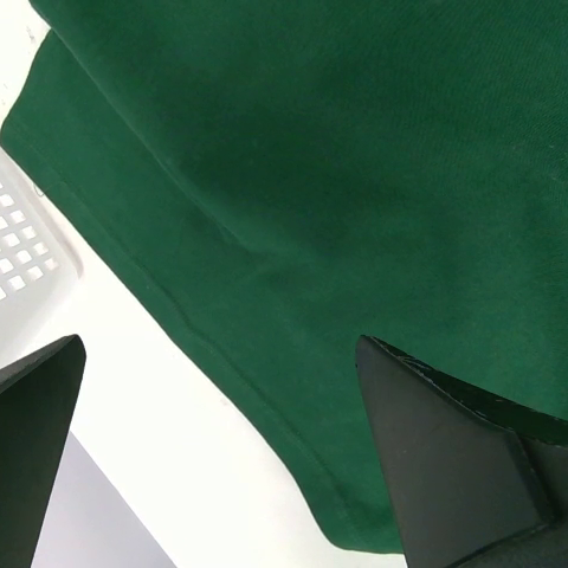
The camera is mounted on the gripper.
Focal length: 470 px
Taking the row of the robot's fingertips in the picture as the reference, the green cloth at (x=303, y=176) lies above it.
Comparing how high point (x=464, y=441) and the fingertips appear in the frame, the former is lower.
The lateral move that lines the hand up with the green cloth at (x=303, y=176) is 3.2 centimeters to the right.
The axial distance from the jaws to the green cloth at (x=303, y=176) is 6.5 centimeters.
